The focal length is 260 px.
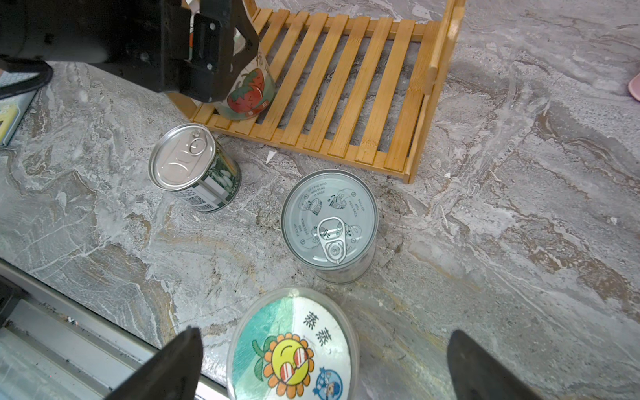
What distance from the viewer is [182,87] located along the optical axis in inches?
6.80

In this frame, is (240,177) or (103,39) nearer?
(103,39)

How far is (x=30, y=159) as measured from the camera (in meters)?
0.407

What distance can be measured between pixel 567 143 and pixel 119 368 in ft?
1.654

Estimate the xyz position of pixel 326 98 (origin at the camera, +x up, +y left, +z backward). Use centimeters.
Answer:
(11.4, -0.7, -31.6)

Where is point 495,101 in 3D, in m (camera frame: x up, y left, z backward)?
(0.107, -0.204, -0.300)

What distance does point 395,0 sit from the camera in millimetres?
387

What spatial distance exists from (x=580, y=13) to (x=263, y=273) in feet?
1.595

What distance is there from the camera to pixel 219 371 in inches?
9.95

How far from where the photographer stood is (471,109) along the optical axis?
302mm

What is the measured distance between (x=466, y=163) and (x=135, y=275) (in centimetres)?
38.6

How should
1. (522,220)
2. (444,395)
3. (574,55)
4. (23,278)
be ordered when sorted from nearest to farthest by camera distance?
(444,395) → (522,220) → (574,55) → (23,278)

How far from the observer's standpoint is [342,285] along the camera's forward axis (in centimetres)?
26.0

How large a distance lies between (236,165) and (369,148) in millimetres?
159

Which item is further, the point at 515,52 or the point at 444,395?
the point at 515,52

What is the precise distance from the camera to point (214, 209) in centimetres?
31.1

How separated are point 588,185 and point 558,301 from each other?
0.112 metres

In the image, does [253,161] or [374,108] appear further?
[253,161]

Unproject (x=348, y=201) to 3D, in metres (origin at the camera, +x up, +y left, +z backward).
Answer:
(-0.001, -0.022, -0.204)

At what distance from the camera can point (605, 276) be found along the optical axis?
8.80 inches

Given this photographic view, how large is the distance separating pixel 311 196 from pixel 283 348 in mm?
101

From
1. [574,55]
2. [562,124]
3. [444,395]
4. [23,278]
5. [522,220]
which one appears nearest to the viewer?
[444,395]

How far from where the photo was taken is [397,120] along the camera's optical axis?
0.309 metres
